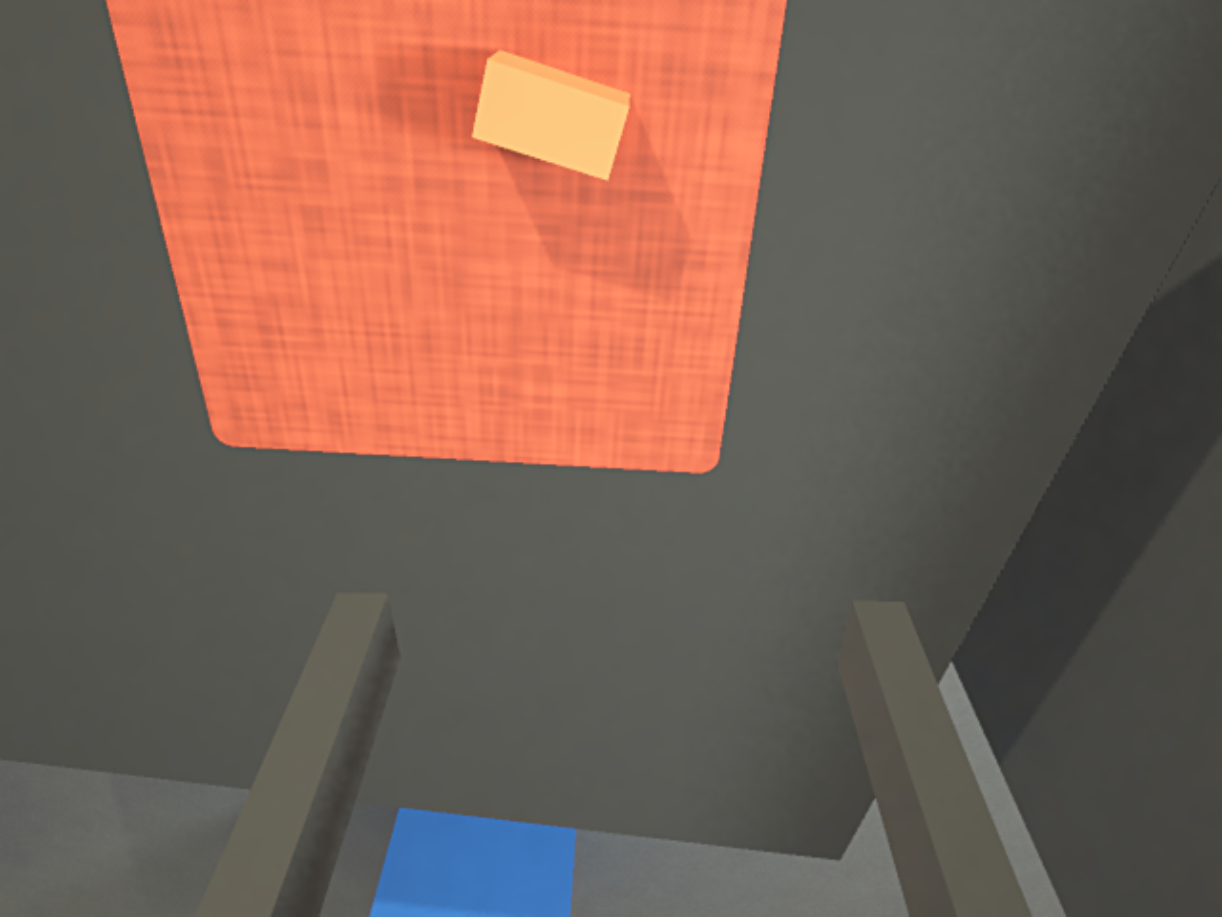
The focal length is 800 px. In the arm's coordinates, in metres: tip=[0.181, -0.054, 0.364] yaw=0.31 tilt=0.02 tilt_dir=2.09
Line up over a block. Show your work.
Block: pixel (550, 113)
Spot straight below the gripper: (627, 195)
Error right in the image ≈ -0.032 m
Error up in the image ≈ 0.042 m
Image right, in the arm's axes = (cos(yaw), sin(yaw)) = (cos(0.31), sin(0.31)) = (0.952, 0.305)
Image up, in the arm's axes = (-sin(yaw), cos(yaw)) = (-0.305, 0.952)
Move = error right · image right + error up · image up = -0.032 · (0.952, 0.305) + 0.042 · (-0.305, 0.952) = (-0.043, 0.030) m
Target = tip + move = (0.181, -0.054) + (-0.043, 0.030) = (0.138, -0.024) m
Distance to move = √((-0.043)² + 0.030²) = 0.052 m
Lined up already (within 0.02 m)? 0.052 ≥ 0.02, so no
